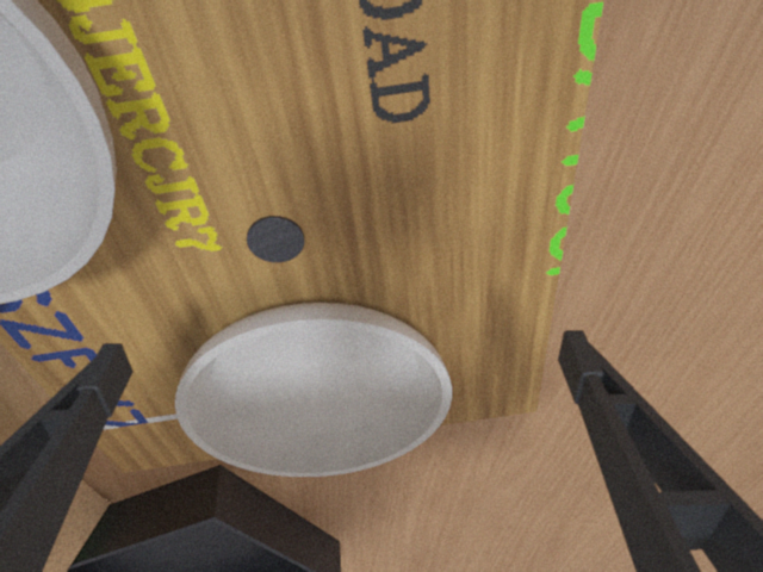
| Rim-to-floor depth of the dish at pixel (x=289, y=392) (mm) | 15mm |
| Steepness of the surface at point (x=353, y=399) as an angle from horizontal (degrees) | 0 deg |
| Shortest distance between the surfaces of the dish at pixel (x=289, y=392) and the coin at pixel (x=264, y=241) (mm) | 15mm |
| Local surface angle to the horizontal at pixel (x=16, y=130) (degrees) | 0 deg |
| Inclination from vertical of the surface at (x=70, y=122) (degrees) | 45 deg |
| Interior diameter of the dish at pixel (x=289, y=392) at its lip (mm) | 100mm |
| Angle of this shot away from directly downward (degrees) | 45 deg |
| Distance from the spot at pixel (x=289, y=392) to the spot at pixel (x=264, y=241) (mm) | 80mm |
